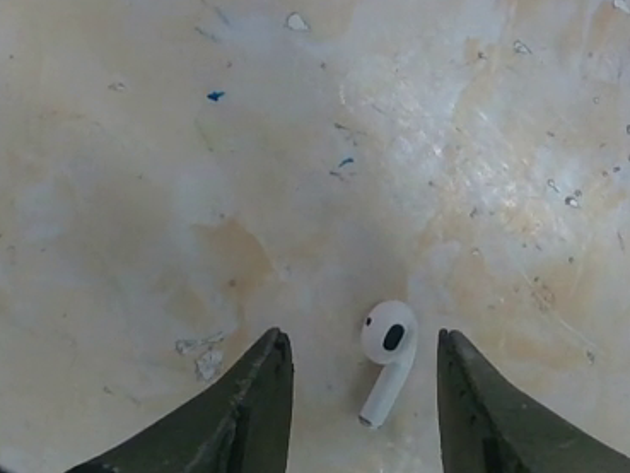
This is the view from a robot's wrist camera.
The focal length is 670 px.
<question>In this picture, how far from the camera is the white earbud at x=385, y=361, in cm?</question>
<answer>Around 16.8 centimeters</answer>
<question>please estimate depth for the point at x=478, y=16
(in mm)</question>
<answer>Around 165 millimeters</answer>
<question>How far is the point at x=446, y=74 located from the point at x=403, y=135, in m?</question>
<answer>Around 0.019 meters</answer>
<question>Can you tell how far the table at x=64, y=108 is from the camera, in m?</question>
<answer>Around 0.156 meters</answer>
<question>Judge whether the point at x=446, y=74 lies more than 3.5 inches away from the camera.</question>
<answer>Yes</answer>
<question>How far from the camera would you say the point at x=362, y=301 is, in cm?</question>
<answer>Around 16.7 centimeters</answer>
